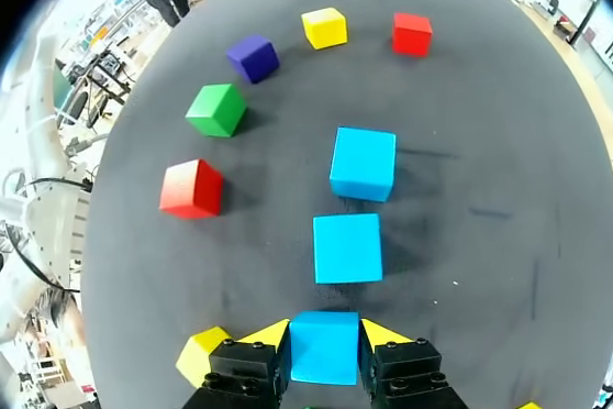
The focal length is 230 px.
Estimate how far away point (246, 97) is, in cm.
15.4
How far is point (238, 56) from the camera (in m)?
0.127
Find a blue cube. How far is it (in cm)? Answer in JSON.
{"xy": [364, 152], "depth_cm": 10.7}
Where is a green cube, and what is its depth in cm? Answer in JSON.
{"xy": [218, 109], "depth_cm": 12.3}
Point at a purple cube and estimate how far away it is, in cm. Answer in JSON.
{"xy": [252, 56], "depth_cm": 12.9}
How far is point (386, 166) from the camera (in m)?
0.105
